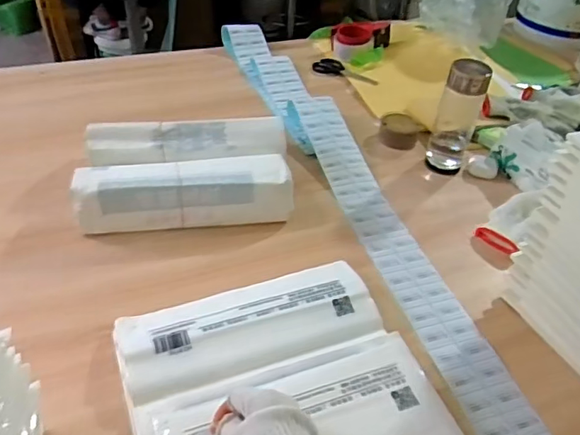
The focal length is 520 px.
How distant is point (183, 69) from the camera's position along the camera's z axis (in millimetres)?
1082

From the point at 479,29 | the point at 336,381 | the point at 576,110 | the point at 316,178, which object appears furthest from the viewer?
the point at 479,29

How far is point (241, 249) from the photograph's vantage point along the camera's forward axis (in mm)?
735

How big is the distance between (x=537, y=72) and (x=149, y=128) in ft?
3.07

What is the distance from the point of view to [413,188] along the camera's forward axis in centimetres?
86.4

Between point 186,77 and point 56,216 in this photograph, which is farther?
point 186,77

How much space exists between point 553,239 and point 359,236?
10.21 inches

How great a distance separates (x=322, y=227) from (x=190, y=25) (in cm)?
224.8

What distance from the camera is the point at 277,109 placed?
3.393 ft

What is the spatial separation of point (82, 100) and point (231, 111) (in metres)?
0.30

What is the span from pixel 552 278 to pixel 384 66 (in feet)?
2.15

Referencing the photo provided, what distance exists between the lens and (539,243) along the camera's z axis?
632mm

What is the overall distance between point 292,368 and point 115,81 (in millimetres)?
750

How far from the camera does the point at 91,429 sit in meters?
0.54

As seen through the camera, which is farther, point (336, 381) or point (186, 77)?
point (186, 77)

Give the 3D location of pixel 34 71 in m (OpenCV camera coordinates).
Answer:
(-0.510, -0.290, 1.045)

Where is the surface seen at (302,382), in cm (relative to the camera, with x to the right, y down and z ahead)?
(1.3, 18.0, 57.3)

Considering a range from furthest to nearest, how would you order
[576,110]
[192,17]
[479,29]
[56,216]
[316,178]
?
[192,17] > [479,29] > [576,110] > [316,178] > [56,216]

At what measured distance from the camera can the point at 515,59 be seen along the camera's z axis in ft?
4.18

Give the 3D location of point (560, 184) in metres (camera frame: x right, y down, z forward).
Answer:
(0.310, -0.038, 0.592)

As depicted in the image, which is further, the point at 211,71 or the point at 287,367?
the point at 211,71

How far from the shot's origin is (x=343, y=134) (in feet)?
2.99

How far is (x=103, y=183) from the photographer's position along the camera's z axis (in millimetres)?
702
